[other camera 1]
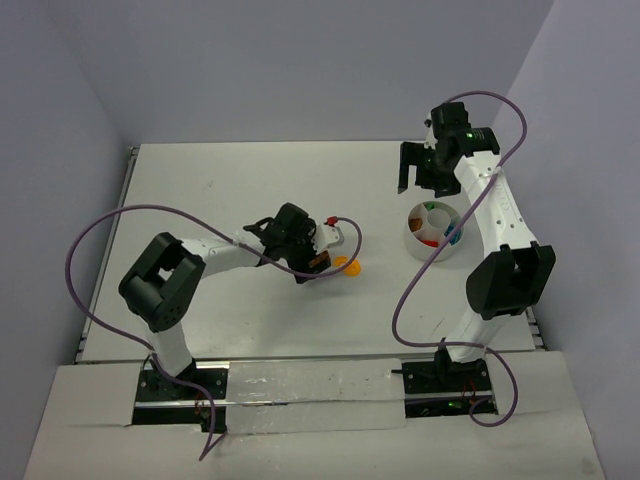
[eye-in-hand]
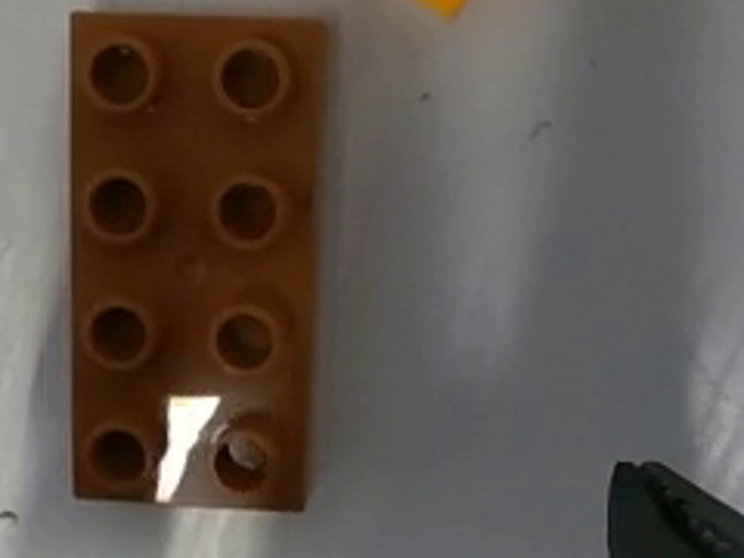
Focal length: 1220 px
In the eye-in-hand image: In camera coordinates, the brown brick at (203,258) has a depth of 6 in.
